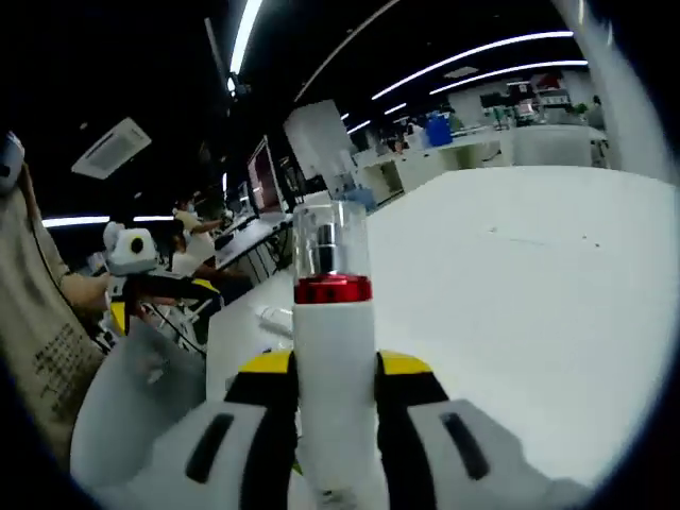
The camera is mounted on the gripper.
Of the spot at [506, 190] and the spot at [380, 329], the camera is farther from the spot at [506, 190].
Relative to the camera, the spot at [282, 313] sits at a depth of 38.0 cm.
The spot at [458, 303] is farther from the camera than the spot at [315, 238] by 15.5 cm.
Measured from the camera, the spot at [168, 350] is 30.8 cm away.
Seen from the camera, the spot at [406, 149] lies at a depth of 282.9 cm.
